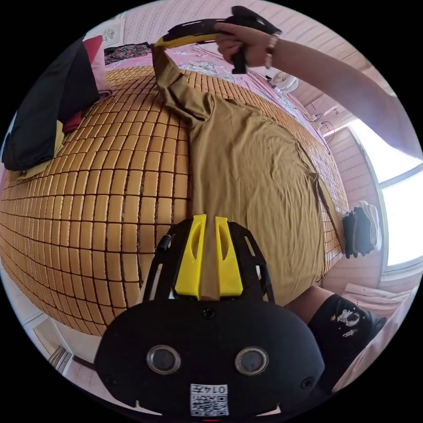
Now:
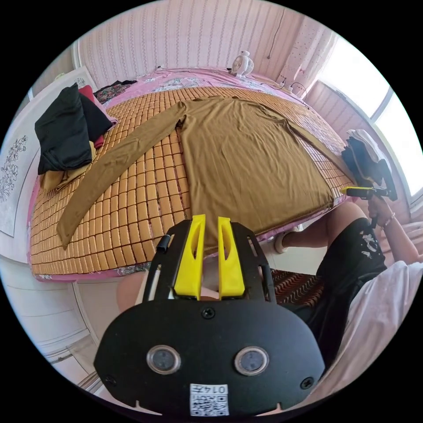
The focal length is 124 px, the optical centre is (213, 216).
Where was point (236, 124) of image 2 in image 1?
[270, 163]
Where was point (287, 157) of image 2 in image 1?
[305, 230]
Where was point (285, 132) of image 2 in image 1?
[312, 191]
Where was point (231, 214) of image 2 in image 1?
hidden
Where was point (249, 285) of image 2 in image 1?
on the gripper
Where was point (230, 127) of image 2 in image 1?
[263, 168]
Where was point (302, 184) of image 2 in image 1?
[306, 266]
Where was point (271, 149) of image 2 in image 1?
[295, 216]
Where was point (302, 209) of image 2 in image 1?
[295, 295]
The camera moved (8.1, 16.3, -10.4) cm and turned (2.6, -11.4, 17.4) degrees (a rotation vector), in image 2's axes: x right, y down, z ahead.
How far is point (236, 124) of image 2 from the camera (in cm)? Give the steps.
In image 1: (270, 163)
Lens distortion: too large to triangulate
Depth: about 38.3 cm
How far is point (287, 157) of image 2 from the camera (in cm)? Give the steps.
In image 1: (305, 230)
Lens distortion: too large to triangulate
Depth: about 35.6 cm
